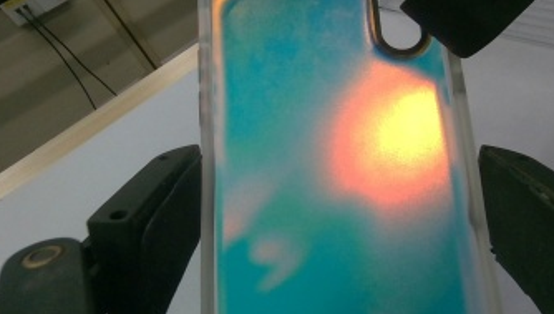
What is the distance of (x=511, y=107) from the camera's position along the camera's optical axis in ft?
0.663

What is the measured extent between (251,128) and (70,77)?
1405 millimetres

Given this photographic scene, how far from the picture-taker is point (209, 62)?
0.091 m

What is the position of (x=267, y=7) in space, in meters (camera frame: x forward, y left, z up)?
(0.092, 0.002, 0.038)

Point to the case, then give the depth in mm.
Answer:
(342, 170), 86 mm

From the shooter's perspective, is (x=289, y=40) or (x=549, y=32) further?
(x=549, y=32)

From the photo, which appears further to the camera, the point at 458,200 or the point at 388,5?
the point at 388,5

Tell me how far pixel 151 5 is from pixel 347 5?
1443 millimetres

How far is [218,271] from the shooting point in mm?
85

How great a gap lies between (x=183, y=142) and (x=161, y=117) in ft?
0.173

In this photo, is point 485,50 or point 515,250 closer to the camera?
point 515,250

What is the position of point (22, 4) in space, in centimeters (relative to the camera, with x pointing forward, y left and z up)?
(110.9, 75.5, 45.5)

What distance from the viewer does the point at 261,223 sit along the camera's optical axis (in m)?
0.086

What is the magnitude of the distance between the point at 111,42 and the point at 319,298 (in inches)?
56.83

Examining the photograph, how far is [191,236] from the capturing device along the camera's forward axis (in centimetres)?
8.6

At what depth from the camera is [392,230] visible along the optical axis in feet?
0.276

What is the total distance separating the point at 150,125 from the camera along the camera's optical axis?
1.081 ft

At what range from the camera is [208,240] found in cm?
8.6
